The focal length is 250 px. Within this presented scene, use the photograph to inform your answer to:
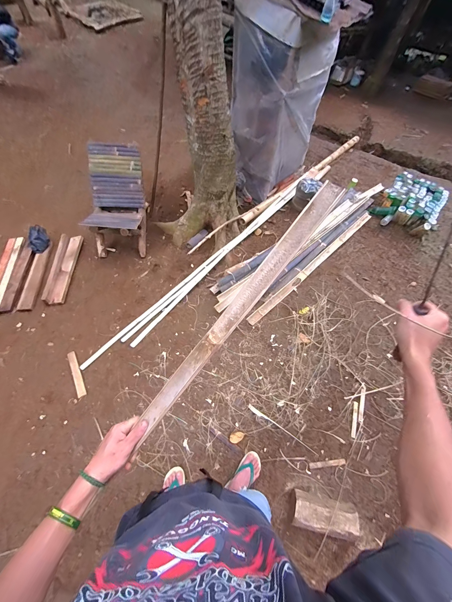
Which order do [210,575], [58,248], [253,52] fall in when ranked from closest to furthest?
[210,575]
[253,52]
[58,248]

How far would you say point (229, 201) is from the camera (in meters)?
2.178

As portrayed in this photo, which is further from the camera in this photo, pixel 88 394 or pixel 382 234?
pixel 382 234

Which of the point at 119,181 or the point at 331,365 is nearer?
the point at 331,365

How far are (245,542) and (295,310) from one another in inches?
61.05

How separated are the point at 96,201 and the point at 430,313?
231.7cm

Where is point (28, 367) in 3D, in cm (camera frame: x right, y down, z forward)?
(-127.7, 43.2, 159.9)

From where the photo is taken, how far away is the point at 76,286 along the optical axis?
77.79 inches

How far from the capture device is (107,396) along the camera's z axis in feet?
4.862

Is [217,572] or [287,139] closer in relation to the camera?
[217,572]

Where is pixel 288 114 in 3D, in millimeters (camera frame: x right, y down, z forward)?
(515, -1525, 2024)

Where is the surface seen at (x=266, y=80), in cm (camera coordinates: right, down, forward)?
(30.6, -168.6, 188.7)

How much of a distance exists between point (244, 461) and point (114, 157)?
2331 mm

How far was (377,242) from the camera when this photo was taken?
2.200 m

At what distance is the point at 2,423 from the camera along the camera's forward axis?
55.55 inches

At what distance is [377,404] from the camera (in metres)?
1.451

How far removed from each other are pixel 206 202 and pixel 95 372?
61.65 inches

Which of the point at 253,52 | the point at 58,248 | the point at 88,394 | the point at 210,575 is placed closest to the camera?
the point at 210,575

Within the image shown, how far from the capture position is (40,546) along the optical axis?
1.204 feet

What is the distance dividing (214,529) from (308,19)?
2.428 m

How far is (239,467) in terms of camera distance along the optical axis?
49.75 inches

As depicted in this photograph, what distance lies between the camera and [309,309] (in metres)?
1.771

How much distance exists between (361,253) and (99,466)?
230.6 cm
